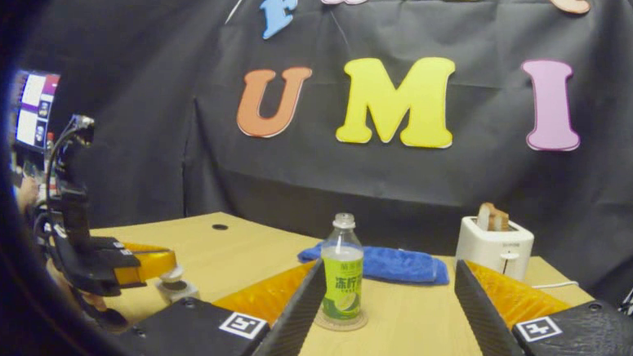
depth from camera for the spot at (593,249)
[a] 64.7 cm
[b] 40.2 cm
b
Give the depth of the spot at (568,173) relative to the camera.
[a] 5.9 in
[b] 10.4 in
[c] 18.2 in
c
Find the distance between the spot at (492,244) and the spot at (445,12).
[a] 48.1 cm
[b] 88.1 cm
b
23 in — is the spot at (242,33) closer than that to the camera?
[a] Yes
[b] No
b
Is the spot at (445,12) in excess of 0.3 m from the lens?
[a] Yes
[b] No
a
